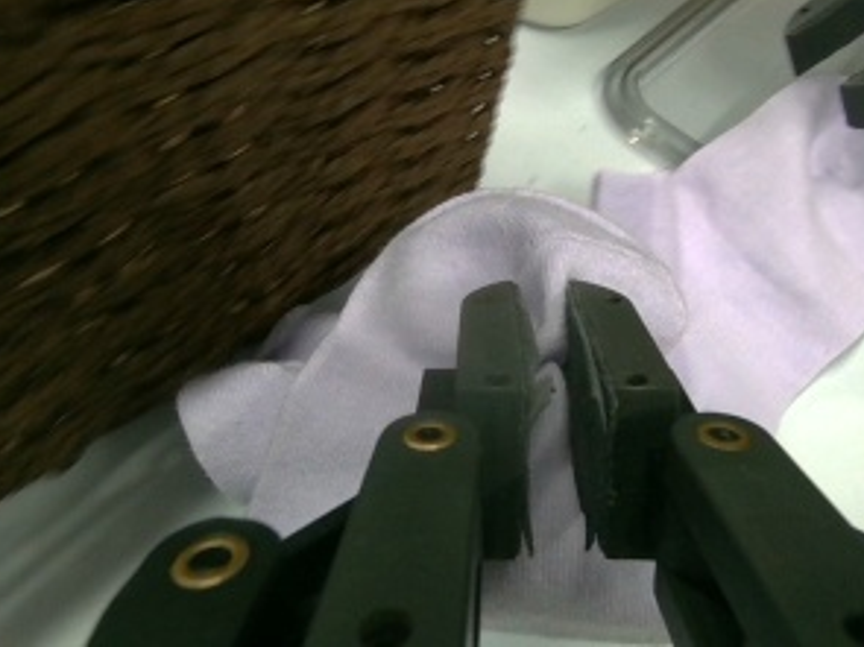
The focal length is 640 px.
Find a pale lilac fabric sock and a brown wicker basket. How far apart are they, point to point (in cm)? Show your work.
Pale lilac fabric sock: at (789, 223), depth ≈ 20.8 cm
Brown wicker basket: at (168, 121), depth ≈ 10.0 cm
Difference across the image ≈ 15.1 cm
Depth difference = 20.8 - 10.0 = 10.8 cm
Straight-line distance = sqrt(difference across the image^2 + depth difference^2) = sqrt(15.1^2 + 10.8^2) = 18.6 cm
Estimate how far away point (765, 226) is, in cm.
20.9
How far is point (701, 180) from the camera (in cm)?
22.1
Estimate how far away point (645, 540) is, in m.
0.074
